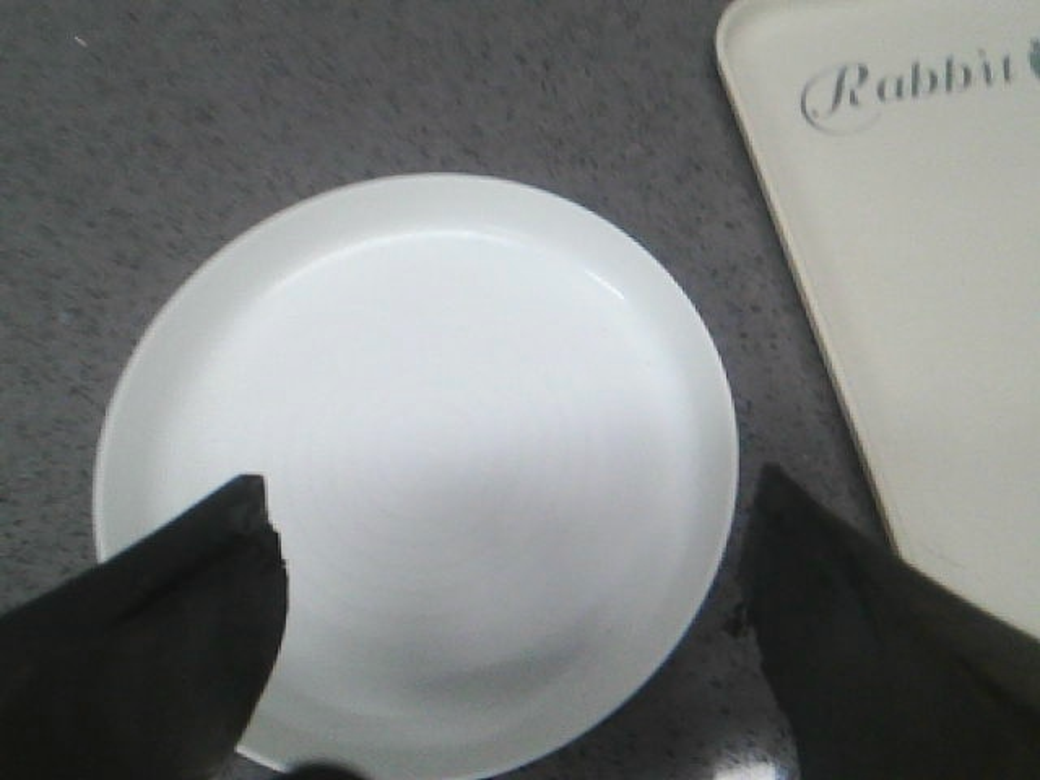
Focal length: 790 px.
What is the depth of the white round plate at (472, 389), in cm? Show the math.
Real span ~ 18.1 cm
Edge pixels: (251, 231), (603, 716)
Span in pixels = sqrt((603 - 251)**2 + (716 - 231)**2) = 599 px
Distance from the camera = focal length * real span / span in pixels = 790 * 18.1 / 599 = 23.9 cm
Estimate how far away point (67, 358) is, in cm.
26.7
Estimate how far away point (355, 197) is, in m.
0.269
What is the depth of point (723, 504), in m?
0.224
